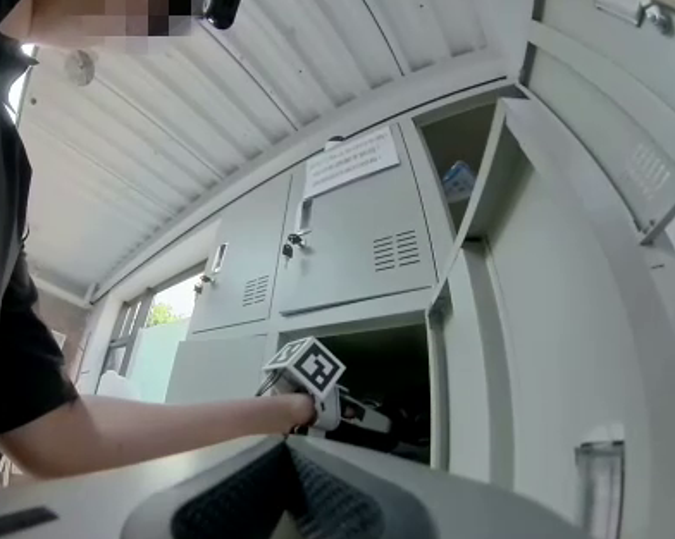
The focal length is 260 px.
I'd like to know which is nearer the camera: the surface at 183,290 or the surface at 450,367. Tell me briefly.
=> The surface at 450,367 sits closer.
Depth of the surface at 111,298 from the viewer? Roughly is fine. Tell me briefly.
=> Its depth is about 309 centimeters.
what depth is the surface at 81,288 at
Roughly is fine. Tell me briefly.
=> Looks like 330 centimeters.
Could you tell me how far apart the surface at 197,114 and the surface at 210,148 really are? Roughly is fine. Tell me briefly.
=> Around 30 centimeters, point to point.
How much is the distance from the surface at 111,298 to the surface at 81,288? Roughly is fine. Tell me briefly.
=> About 106 centimeters, straight-line.
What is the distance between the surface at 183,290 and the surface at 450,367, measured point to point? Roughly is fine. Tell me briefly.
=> I'd say 288 centimeters.
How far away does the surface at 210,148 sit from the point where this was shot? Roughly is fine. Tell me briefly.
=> The surface at 210,148 sits about 182 centimeters away.
